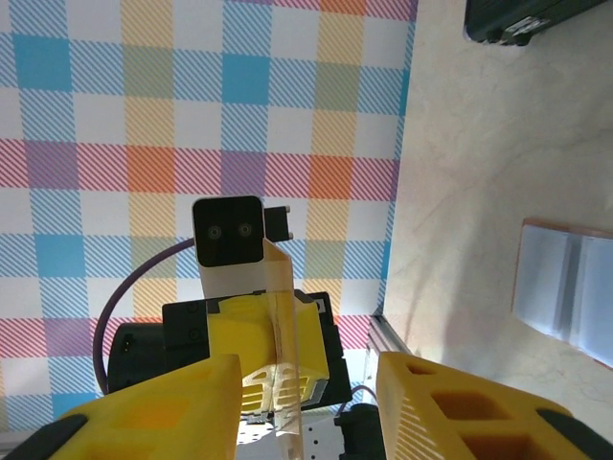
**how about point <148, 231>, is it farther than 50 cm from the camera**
Yes

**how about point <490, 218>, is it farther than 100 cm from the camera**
No

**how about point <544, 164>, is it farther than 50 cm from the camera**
No

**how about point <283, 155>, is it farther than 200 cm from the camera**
No

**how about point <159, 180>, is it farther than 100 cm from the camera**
No

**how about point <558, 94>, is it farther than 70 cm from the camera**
No

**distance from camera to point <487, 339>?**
44.6 cm

